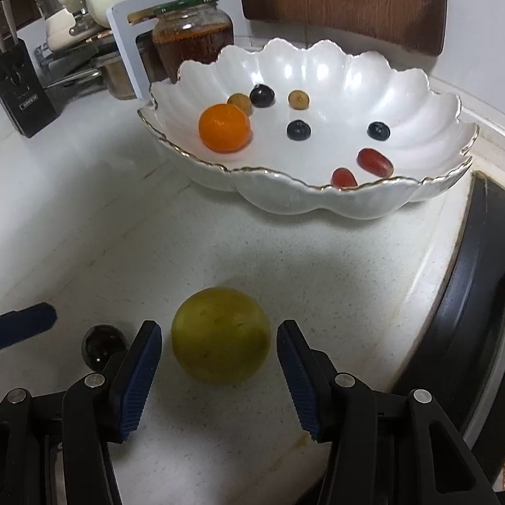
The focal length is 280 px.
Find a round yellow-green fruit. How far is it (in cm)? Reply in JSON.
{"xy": [220, 328], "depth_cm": 11.1}
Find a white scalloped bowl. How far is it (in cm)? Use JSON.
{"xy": [284, 175], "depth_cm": 11.6}
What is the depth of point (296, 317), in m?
0.15
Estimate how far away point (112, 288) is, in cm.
18.6
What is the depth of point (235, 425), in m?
0.12
